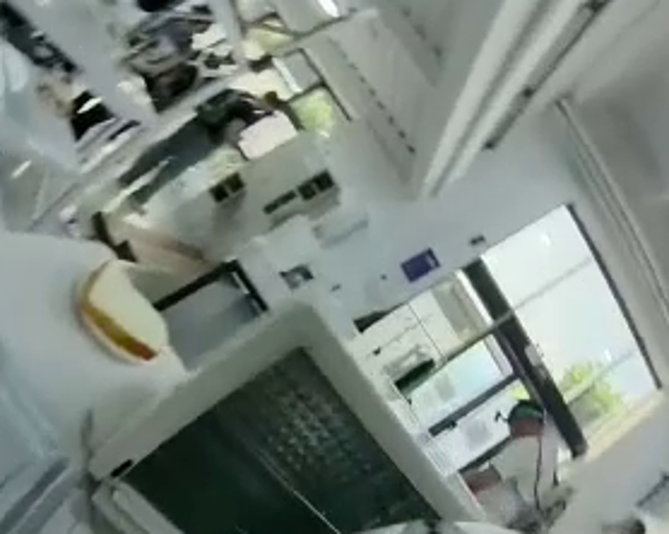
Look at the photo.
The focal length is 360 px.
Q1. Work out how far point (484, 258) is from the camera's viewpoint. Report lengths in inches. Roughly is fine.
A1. Approximately 177 inches.

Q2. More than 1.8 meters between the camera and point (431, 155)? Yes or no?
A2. Yes.

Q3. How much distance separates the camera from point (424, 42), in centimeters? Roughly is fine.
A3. Approximately 293 centimeters.

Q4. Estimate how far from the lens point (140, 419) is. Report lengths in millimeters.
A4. Approximately 285 millimeters.

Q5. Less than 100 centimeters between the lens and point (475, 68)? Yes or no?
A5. No.

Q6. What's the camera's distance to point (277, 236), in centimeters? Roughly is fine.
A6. Approximately 439 centimeters.

